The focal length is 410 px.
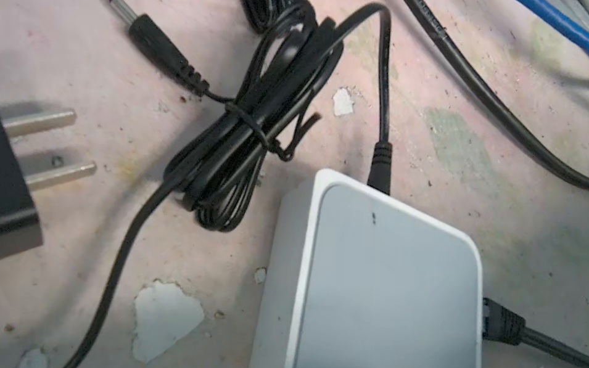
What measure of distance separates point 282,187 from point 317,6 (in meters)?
0.076

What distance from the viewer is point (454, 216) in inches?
7.03

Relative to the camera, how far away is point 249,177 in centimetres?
11.9

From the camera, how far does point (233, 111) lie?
0.387 feet

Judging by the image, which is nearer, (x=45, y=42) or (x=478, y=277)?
(x=45, y=42)

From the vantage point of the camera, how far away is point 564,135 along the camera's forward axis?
24.5cm

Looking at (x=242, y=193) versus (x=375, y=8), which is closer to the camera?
(x=242, y=193)

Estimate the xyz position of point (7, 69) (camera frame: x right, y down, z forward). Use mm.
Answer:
(-76, -27, 110)

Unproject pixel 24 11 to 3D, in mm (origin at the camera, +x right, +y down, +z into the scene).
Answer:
(-74, -43, 117)

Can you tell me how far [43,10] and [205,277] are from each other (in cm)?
8.3

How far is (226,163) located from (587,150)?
0.235 m

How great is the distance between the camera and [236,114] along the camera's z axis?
0.388 feet

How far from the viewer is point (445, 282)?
0.133 metres

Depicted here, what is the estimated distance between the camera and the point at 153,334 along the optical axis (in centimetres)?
10.6

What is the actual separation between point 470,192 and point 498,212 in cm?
1.9

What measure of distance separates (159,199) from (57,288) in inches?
1.27

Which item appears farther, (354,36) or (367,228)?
(354,36)

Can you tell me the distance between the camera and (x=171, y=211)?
4.69 inches

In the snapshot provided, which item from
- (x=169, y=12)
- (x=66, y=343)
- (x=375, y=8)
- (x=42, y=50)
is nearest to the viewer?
(x=66, y=343)

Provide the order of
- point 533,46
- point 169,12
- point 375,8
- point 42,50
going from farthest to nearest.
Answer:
point 533,46, point 375,8, point 169,12, point 42,50

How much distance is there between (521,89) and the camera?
23.5 centimetres

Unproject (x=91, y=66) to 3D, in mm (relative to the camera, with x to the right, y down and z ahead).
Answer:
(-59, -31, 121)
